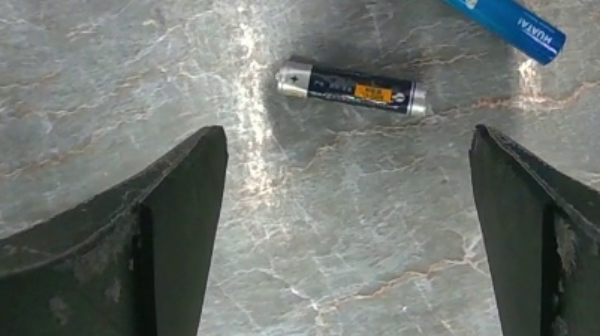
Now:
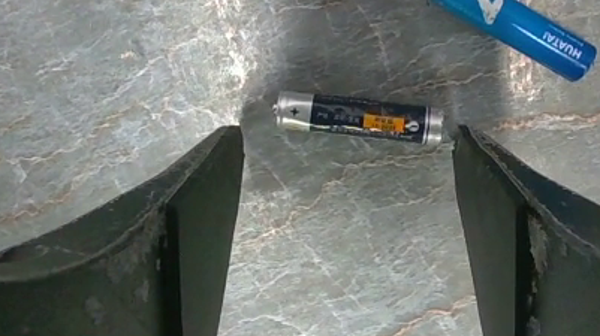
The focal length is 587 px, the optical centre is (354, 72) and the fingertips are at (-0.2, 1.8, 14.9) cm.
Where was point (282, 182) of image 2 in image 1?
[280, 145]
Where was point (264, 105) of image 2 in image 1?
[268, 73]
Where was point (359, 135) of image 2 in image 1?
[351, 104]
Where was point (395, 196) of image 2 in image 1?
[381, 163]
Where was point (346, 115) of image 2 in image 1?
[340, 85]
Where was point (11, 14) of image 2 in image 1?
out of view
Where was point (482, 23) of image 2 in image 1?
[464, 7]
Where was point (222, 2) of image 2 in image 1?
out of view
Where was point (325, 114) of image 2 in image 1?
[321, 82]
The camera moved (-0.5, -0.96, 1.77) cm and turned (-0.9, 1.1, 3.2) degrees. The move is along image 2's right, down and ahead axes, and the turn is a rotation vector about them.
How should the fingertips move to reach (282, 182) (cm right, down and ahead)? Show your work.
Same point in image 1: (280, 145)
Lens distortion: small
Without the rotation = (280, 145) rotated by (0.9, -1.1, -3.2) degrees = (273, 140)
Shift in y = 140 − 182 = -42 px
Pixels from centre = 140 − 72 = 68 px
Depth = (focal length × move down − pixels from centre × move ahead) ÷ shift = (587 × (-0.96) − 68 × 1.77) ÷ (-42) = (-563.52 − 120.36) ÷ (-42) = -683.88 ÷ (-42) = 16.3 cm
Right of the camera = (x − centre x) × depth ÷ focal length = (282 − 354) × 16.3 ÷ 587 = -2.0 cm
Down from the camera = (y − centre y) × depth ÷ focal length = (182 − 72) × 16.3 ÷ 587 = 3.1 cm
From the fingertips = (right, down, depth) − fingertips = (-2.0, 3.1, 16.3) − (-0.2, 1.8, 14.9) = (-1.8, 1.3, 1.4) cm
Would the fingertips close on that exact spot? no
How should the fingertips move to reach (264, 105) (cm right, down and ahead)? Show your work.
Same point in image 1: (268, 73)
Lens distortion: small
Without the rotation = (268, 73) rotated by (0.9, -1.1, -3.2) degrees = (256, 69)
Shift in y = 69 − 105 = -36 px
Pixels from centre = 69 − 72 = -3 px
Depth = (focal length × move down − pixels from centre × move ahead) ÷ shift = (587 × (-0.96) − (-3) × 1.77) ÷ (-36) = (-563.52 − (-5.31)) ÷ (-36) = -558.21 ÷ (-36) = 15.5 cm
Right of the camera = (x − centre x) × depth ÷ focal length = (264 − 354) × 15.5 ÷ 587 = -2.4 cm
Down from the camera = (y − centre y) × depth ÷ focal length = (105 − 72) × 15.5 ÷ 587 = 0.9 cm
From the fingertips = (right, down, depth) − fingertips = (-2.4, 0.9, 15.5) − (-0.2, 1.8, 14.9) = (-2.2, -0.9, 0.6) cm
Would the fingertips close on that exact spot? maybe
